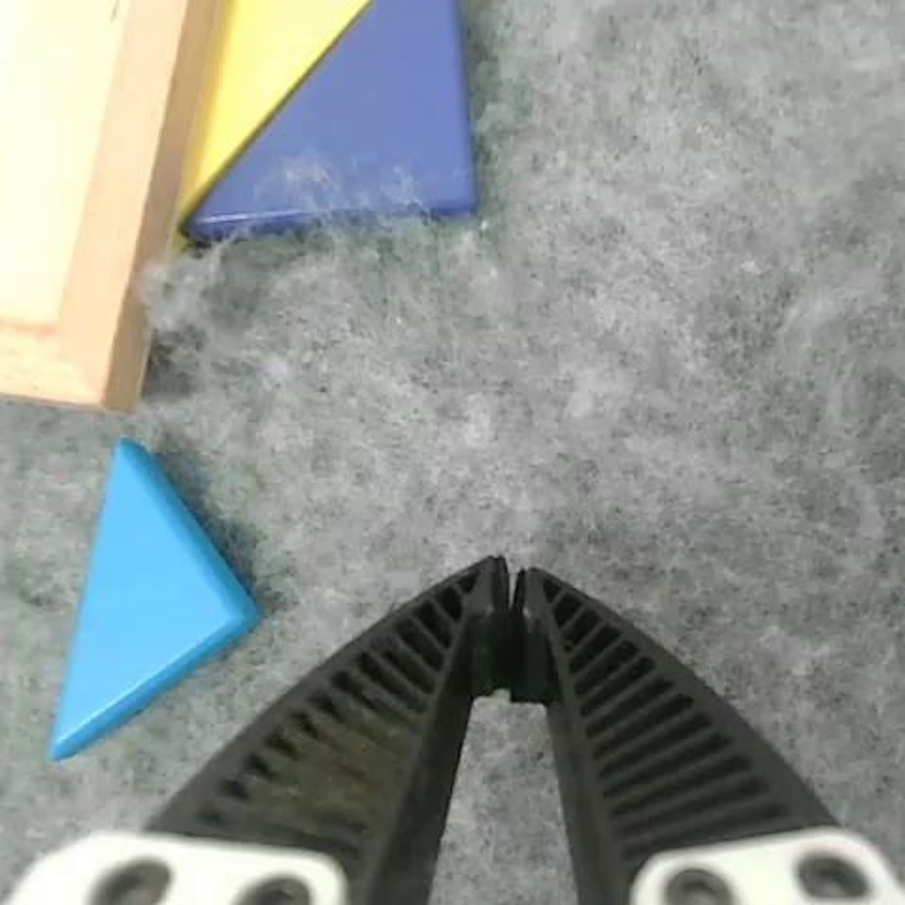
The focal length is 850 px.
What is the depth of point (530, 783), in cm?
13.5
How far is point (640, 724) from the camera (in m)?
0.094
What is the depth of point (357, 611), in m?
0.137
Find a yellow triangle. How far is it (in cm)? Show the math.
Position in the image: (259, 65)
Edge pixels: (207, 52), (275, 110)
Apparent size = √((275 − 207)² + (110 − 52)²) = 89 px
Actual size ≈ 1.5 cm
Distance = focal length × actual size / apparent size = 850 × 1.5 / 89 = 14.3 cm
